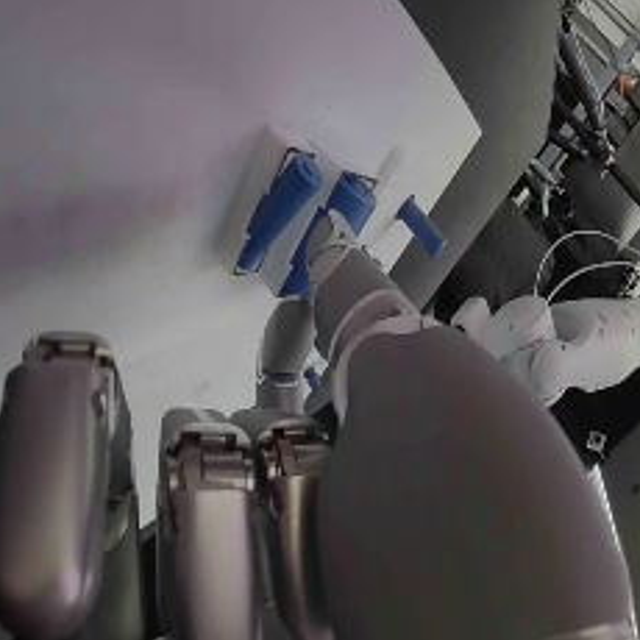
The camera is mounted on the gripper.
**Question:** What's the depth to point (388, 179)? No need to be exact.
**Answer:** 241 millimeters.

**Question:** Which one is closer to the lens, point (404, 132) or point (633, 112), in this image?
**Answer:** Point (404, 132).

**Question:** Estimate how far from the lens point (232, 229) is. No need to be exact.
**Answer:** 164 millimeters.

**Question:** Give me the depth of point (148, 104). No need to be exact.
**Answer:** 99 millimeters.

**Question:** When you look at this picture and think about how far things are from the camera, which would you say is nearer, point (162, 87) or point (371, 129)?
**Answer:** Point (162, 87).

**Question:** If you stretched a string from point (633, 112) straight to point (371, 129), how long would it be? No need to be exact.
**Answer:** 1803 millimeters.

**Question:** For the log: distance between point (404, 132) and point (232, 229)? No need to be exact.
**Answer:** 128 millimeters.

